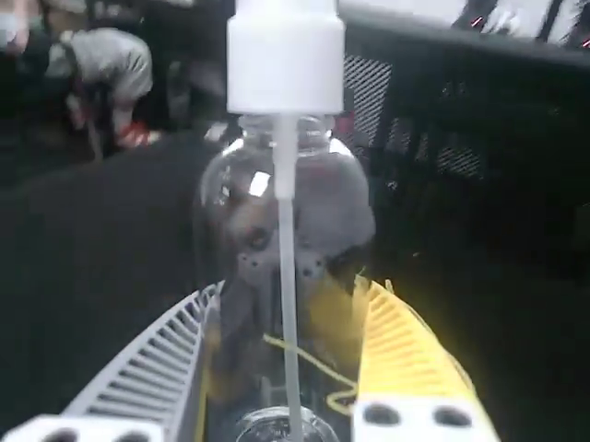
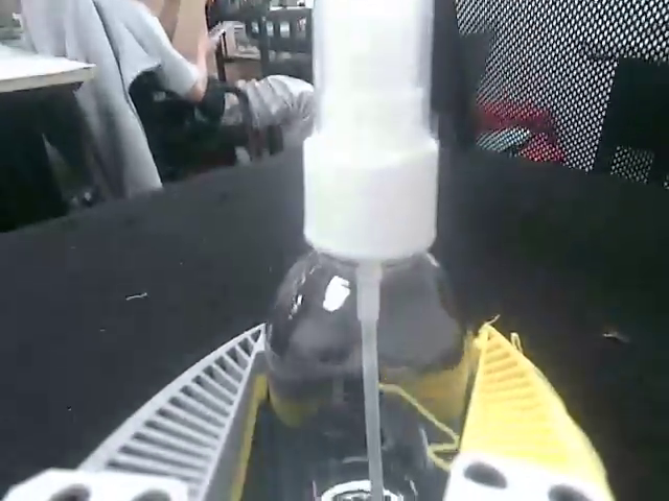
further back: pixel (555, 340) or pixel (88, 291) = Pixel (88, 291).
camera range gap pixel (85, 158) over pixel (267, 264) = 91 cm.
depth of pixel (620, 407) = 18 cm.
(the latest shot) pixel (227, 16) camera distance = 161 cm.
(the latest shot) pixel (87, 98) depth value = 114 cm.
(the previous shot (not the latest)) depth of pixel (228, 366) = 10 cm.
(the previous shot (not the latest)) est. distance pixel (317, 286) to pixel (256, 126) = 4 cm.
